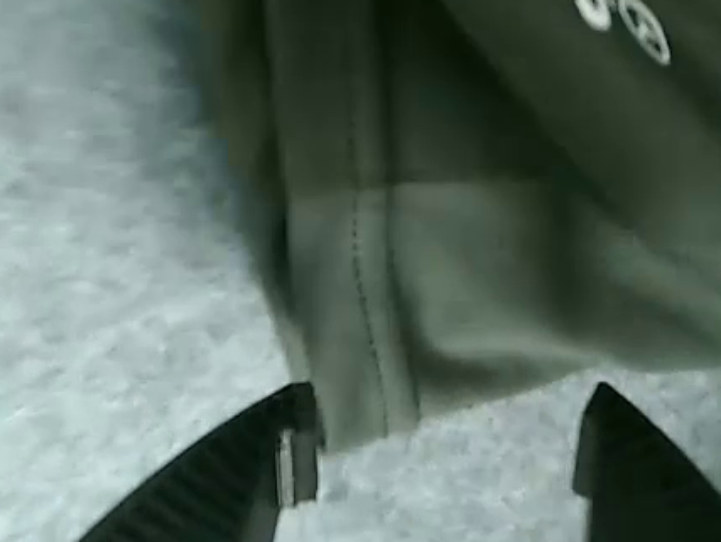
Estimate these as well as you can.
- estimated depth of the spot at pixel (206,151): 12.4 cm
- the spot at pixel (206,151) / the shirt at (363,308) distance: 4.1 cm
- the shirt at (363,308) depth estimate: 14.1 cm
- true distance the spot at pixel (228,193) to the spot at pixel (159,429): 5.1 cm
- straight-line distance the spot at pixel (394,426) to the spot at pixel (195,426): 3.9 cm
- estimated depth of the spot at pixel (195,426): 15.0 cm
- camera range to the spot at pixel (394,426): 15.3 cm
